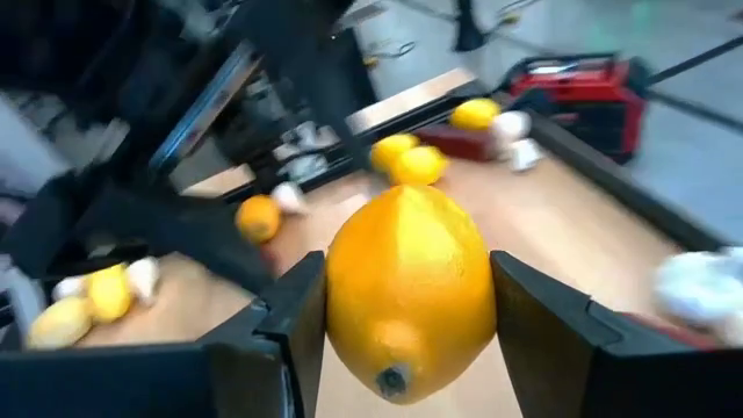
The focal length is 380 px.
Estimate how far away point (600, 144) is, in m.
1.490
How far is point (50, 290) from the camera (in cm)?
55.8
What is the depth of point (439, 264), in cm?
9.5
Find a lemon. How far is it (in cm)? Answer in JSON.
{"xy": [406, 292], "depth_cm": 9.2}
